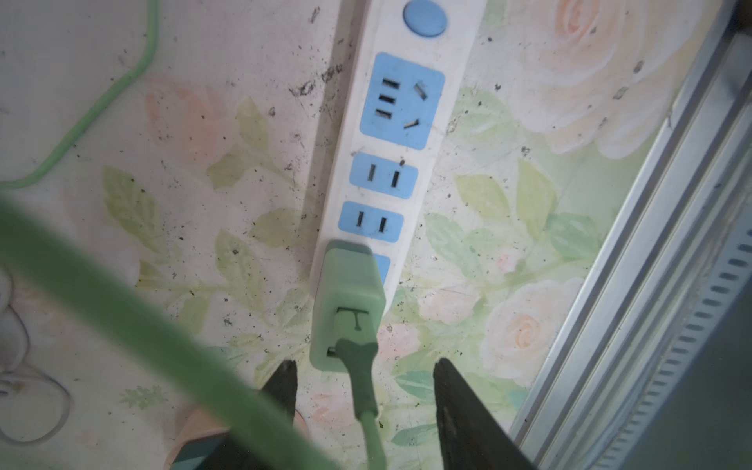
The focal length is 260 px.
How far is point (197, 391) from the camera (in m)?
0.074
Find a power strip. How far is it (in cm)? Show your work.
Pixel: (419, 35)
Edges: (340, 133), (437, 156)
Size in pixels = √((437 − 340)² + (156 − 133)²) = 100 px
Physical size ≈ 5.0 cm
Distance from the camera = focal length × physical size / size in pixels = 260 × 5.0 / 100 = 13.0 cm
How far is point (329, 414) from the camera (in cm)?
22.1
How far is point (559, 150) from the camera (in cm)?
16.6
